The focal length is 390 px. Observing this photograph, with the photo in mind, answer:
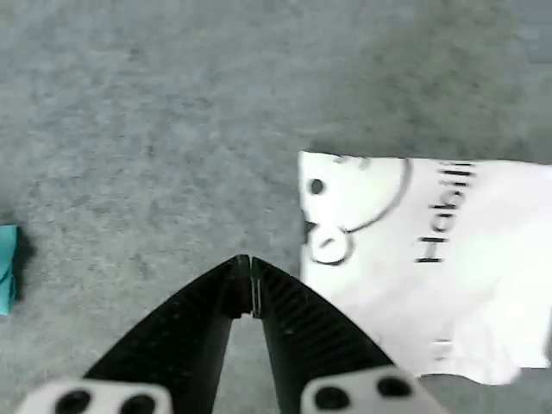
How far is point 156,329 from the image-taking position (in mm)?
95

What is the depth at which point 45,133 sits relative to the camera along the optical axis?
236 mm

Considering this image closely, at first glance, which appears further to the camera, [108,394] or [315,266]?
[315,266]

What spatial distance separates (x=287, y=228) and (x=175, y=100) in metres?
0.11

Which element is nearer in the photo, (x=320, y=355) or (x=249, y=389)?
(x=320, y=355)

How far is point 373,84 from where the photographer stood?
24.4 centimetres

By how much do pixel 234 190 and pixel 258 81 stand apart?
0.07m

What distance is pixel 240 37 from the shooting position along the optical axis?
0.23 meters

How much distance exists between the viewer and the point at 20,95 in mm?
232

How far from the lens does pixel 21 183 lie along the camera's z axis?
0.24 m

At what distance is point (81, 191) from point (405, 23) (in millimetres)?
223

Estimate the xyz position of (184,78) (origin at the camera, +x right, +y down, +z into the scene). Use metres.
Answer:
(-0.049, -0.074, 0.236)

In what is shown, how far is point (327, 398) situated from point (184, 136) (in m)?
0.19

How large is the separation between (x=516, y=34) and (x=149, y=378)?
0.28m

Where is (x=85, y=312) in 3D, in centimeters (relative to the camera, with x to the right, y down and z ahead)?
(-11.6, 7.1, 25.3)

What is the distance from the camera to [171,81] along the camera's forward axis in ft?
0.77

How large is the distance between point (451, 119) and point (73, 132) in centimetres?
23.4

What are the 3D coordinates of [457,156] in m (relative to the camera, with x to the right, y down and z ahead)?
(0.123, -0.029, 0.254)

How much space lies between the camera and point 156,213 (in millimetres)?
247

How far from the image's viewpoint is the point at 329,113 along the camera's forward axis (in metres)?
0.24
